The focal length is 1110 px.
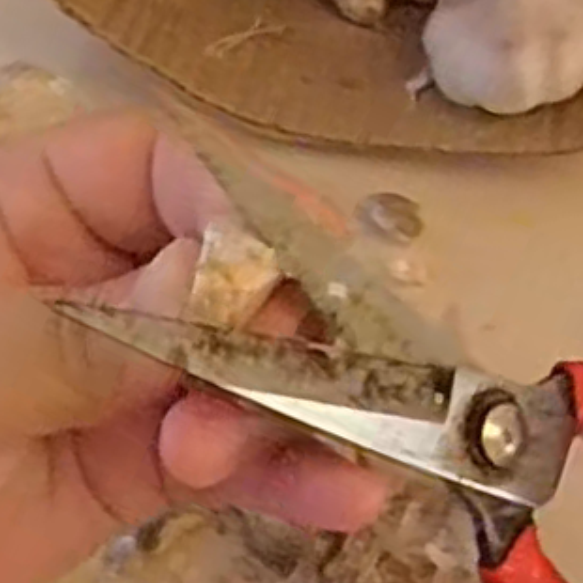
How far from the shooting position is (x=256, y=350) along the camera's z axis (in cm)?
15.2

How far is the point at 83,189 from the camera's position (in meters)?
0.187

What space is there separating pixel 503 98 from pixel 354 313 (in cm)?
20.5

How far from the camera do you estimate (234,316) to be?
0.152m

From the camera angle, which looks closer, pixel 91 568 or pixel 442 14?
pixel 91 568

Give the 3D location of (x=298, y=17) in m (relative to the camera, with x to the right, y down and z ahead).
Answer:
(0.002, -0.099, 0.401)

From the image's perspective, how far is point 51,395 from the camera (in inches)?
6.72

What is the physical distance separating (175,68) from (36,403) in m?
0.222

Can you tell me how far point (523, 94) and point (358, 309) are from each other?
205 millimetres

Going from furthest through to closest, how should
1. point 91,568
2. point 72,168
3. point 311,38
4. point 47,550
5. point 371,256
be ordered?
point 311,38 > point 371,256 > point 91,568 > point 47,550 > point 72,168

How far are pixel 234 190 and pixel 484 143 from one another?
0.744ft

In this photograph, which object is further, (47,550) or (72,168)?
(47,550)

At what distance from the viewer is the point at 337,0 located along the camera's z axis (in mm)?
393

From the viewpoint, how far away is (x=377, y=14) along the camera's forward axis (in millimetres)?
388

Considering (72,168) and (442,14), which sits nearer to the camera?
(72,168)

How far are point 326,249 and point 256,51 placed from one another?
242mm

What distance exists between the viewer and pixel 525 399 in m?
0.179

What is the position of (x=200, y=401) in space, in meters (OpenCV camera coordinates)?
(-0.014, 0.017, 0.169)

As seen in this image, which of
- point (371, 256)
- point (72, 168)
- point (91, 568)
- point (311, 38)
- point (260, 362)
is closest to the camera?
point (260, 362)

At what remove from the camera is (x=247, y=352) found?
0.494ft

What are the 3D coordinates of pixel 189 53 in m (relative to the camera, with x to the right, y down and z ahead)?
(-0.035, -0.082, 0.381)

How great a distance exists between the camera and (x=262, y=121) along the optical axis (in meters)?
0.373
